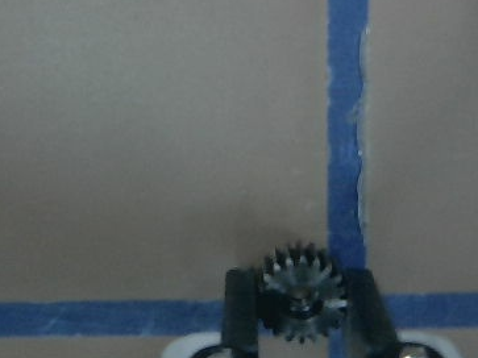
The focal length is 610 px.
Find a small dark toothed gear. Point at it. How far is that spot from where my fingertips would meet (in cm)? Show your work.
Where the fingertips would meet: at (298, 308), depth ≈ 16.0 cm
Small dark toothed gear: at (302, 281), depth ≈ 14.8 cm
Ahead = object depth - fingertip depth = 14.8 - 16.0 = -1.2 cm
Right of the fingertips ≈ 0.0 cm
Down from the fingertips ≈ -1.1 cm
Total distance = √(ahead² + right² + down²) = √((-1.2)² + 0.0² + (-1.1)²) = 1.6 cm
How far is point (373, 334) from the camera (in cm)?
12.2
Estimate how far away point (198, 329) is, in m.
0.16
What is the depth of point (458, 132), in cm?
15.4
